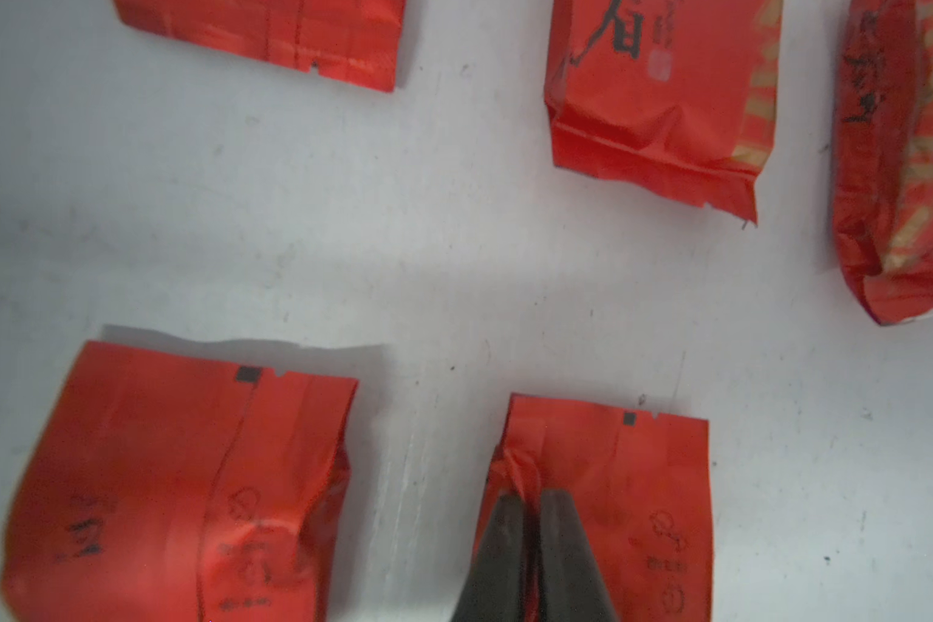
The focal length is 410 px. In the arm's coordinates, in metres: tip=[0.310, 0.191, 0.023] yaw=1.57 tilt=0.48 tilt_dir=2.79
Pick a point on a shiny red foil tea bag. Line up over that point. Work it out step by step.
Shiny red foil tea bag: at (621, 492)
Spot straight below the gripper: (512, 502)
Error right in the image ~ 0.024 m
Error up in the image ~ 0.004 m
Image right, in the arm's axes = (cos(yaw), sin(yaw)) = (cos(1.57), sin(1.57)) = (0.001, 1.000)
Image up, in the arm's axes = (-sin(yaw), cos(yaw)) = (-1.000, 0.001)
Move = error right * image right + error up * image up = 0.024 * (0.001, 1.000) + 0.004 * (-1.000, 0.001) = (-0.004, 0.024) m
New position = tip + move = (0.310, 0.191) + (-0.004, 0.024) = (0.306, 0.215) m
Distance to move = sqrt((-0.004)**2 + 0.024**2) = 0.024 m
Already lined up (within 0.02 m)? 0.024 >= 0.02, so no
